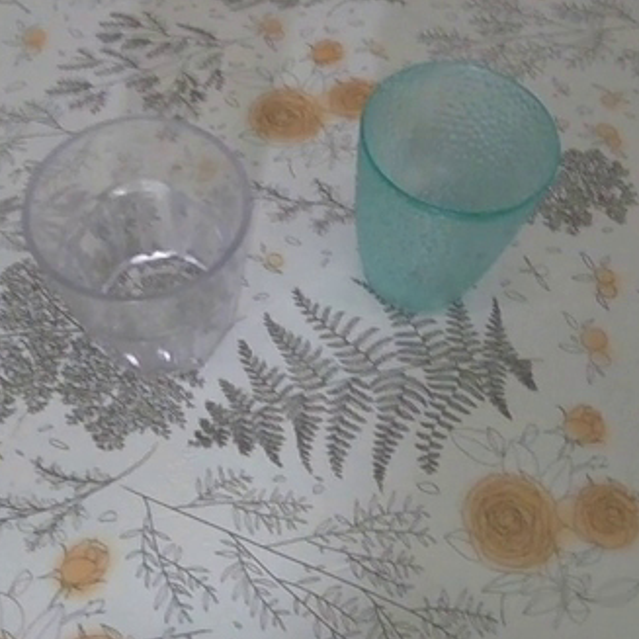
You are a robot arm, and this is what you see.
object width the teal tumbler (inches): 2.8
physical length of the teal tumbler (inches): 4.2
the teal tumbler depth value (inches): 13.5
